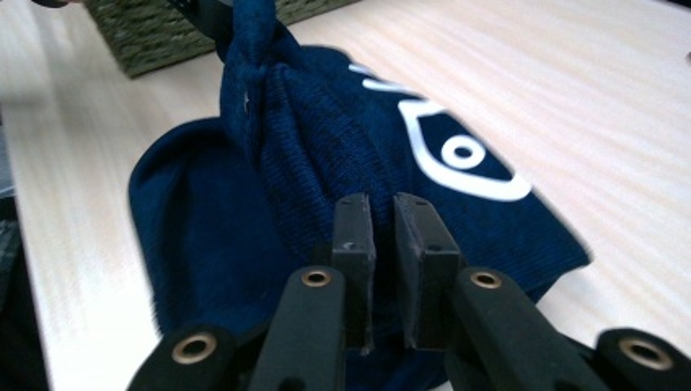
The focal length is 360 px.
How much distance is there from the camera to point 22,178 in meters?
0.242

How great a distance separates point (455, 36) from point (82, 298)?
352 millimetres

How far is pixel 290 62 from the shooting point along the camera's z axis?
0.148m

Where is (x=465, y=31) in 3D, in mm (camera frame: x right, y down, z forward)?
(116, -158, 340)

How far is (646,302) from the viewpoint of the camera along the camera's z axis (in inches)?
7.03

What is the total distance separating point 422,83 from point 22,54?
386 mm

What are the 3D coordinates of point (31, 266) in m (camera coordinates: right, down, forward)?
(-0.177, 0.040, 0.199)

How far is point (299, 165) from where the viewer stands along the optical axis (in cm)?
10.8

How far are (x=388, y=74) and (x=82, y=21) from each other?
0.343 m

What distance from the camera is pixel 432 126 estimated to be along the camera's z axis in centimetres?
17.7

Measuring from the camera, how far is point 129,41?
0.290 meters

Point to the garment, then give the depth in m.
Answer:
(326,139), 0.116 m

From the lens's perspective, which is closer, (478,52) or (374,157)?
(374,157)

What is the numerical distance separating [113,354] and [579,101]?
1.132ft

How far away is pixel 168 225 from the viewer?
0.195 metres

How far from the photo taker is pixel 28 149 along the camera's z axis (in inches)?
10.23

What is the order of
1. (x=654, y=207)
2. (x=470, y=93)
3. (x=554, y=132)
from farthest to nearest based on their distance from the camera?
(x=470, y=93)
(x=554, y=132)
(x=654, y=207)
